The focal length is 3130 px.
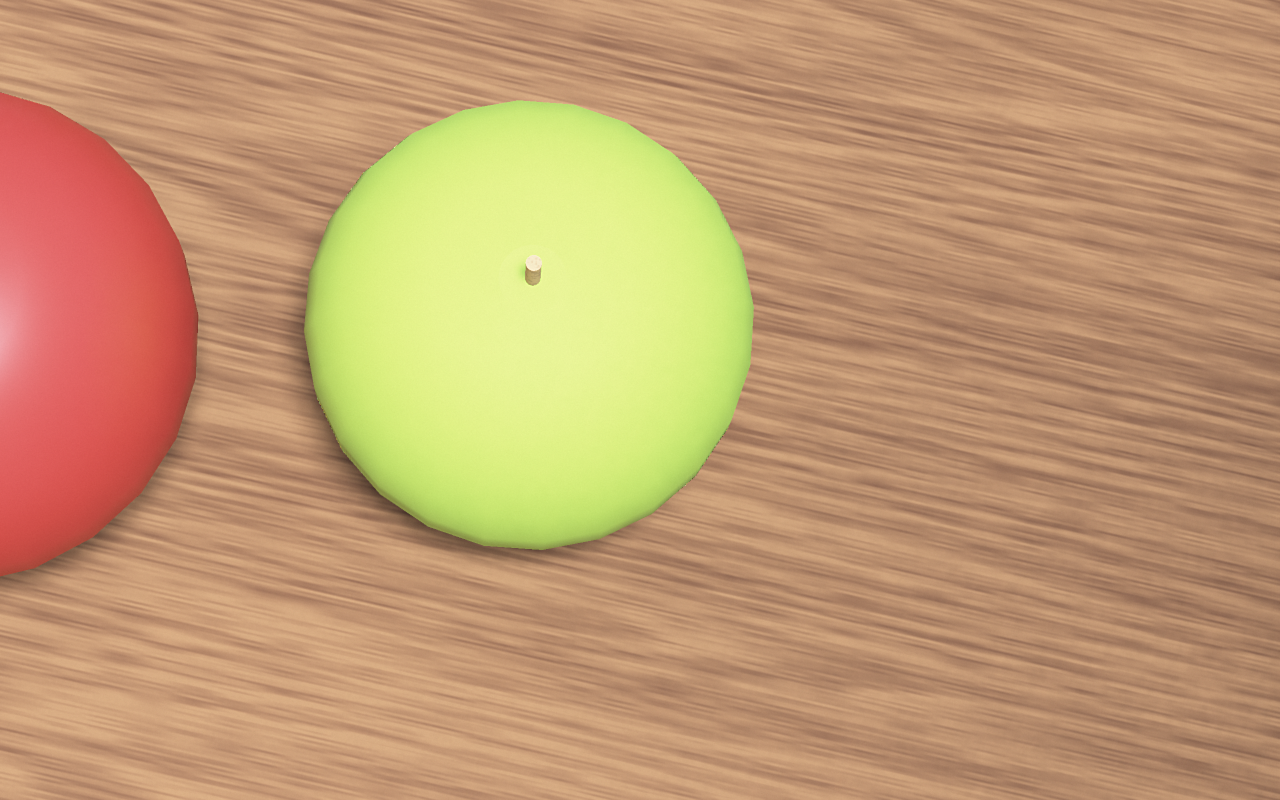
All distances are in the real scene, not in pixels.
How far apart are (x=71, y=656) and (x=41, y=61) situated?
4.24 inches

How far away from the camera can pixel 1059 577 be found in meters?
0.555

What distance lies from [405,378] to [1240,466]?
160 mm

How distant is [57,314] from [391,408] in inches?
2.13

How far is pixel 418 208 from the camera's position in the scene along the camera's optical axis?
49.7 cm

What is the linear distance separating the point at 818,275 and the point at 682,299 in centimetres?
7.1

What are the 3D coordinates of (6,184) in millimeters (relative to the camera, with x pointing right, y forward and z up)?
(-99, 487, 34)

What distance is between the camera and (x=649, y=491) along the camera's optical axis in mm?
508

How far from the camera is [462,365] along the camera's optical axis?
49.0 centimetres

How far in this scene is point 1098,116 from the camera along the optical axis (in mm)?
572

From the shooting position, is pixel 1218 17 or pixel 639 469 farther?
pixel 1218 17

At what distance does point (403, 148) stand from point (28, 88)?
0.292 feet

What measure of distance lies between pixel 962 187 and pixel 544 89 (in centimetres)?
7.8

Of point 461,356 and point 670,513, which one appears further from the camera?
point 670,513

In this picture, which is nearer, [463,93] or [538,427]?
[538,427]

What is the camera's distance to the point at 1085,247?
56.7cm

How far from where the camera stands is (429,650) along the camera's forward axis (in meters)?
0.547

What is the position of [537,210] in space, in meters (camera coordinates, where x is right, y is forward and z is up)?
(-0.016, 0.494, 0.030)

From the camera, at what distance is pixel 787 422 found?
1.832 feet

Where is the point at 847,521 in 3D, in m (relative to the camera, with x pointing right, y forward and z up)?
(0.037, 0.555, -0.022)

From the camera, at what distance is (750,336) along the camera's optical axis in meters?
0.519
